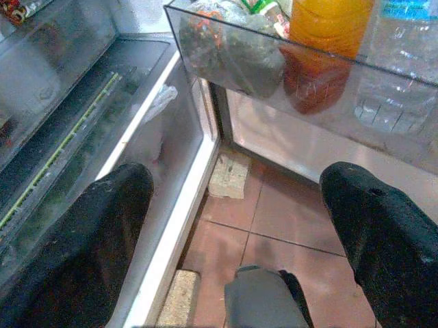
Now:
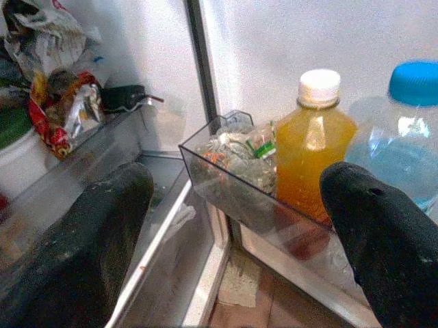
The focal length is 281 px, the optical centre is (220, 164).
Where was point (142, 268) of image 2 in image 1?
[123, 143]
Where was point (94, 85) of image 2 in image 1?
out of view
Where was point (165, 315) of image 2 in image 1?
[156, 199]
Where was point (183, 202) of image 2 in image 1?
[165, 83]
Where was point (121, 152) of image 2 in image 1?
[91, 27]
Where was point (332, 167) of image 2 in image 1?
on the gripper
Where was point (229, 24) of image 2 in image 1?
out of view
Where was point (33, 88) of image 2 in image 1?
out of view
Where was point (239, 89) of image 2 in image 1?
out of view
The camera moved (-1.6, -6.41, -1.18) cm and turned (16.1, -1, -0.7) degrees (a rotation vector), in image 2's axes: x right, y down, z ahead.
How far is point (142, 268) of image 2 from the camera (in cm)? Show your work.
Same point in image 1: (123, 143)
Lens distortion: small
Without the rotation = (123, 143) rotated by (-16.1, 1, 0.7) degrees = (127, 222)
Disparity in y = 222 - 268 = -46 px
Pixels from centre = 222 - 164 = 58 px
Depth = (focal length * move down - pixels from centre * move ahead) / disparity = (281 * (-6.41) - 58 * (-1.18)) / (-46) = (-1801.21 - (-68.44)) / (-46) = -1732.77 / (-46) = 37.7 cm
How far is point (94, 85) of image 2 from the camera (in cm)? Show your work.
Same point in image 1: out of view, so can't triangulate
Depth ~ 40.8 cm
